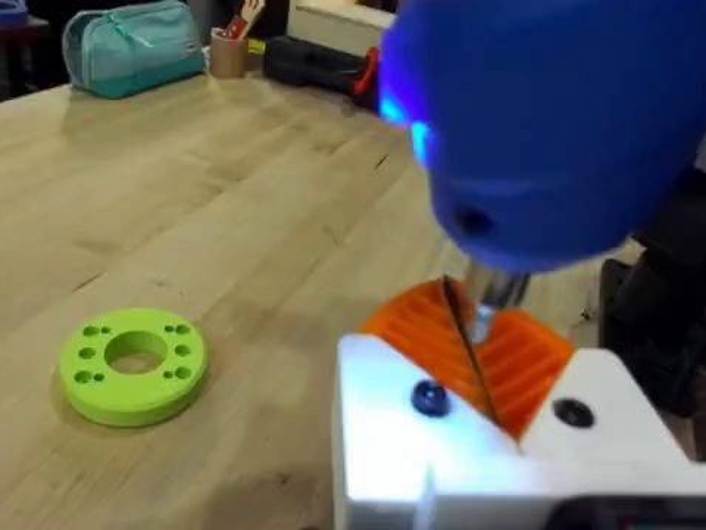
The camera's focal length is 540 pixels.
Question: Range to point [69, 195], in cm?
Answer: 49.0 centimeters

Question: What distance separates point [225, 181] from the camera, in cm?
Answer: 57.0 centimeters

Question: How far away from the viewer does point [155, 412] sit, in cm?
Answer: 30.6 centimeters

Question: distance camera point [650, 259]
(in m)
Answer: 0.447 meters

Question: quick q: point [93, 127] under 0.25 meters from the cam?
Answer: no

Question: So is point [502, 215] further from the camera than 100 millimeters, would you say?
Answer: no

